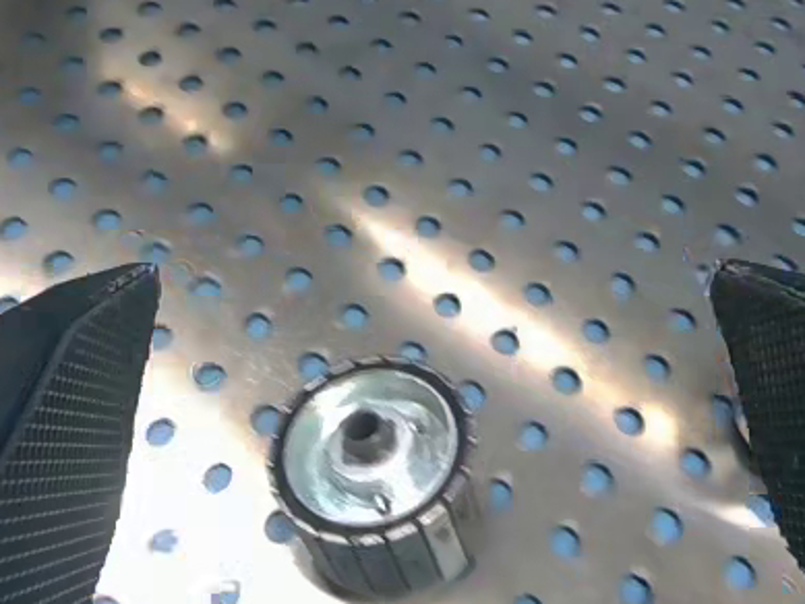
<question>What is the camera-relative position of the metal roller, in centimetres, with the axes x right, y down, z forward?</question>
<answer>(0.6, 4.8, 15.5)</answer>
